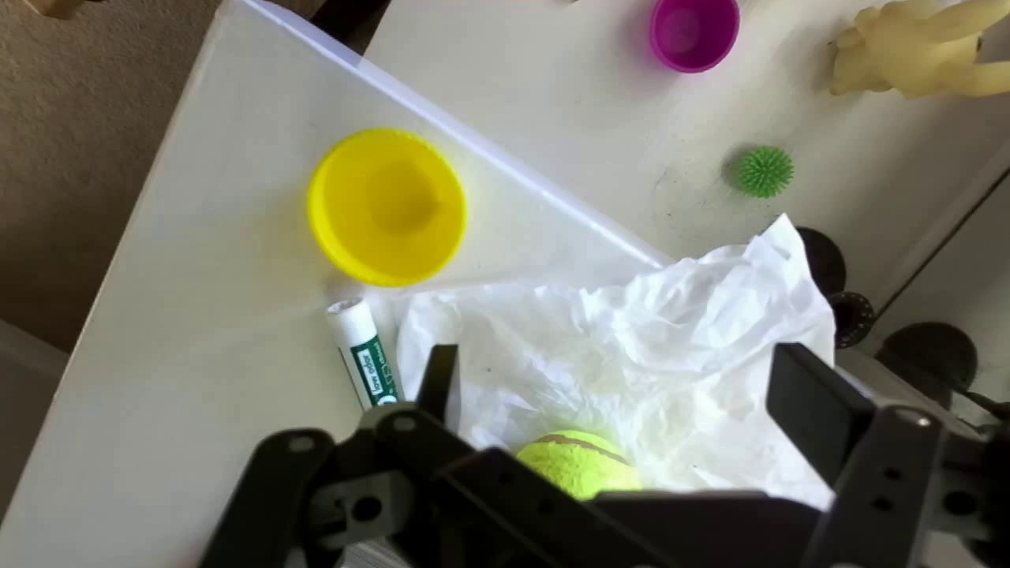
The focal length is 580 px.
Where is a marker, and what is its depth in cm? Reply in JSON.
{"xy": [364, 356], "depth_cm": 25.5}
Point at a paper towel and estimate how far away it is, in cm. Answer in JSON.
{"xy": [671, 323], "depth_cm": 26.4}
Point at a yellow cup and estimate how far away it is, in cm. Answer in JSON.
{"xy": [387, 207], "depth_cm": 24.5}
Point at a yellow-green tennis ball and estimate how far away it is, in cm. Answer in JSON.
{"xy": [580, 465], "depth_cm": 24.6}
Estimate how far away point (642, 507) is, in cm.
9.3
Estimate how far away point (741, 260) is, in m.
0.251
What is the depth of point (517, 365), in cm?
27.1
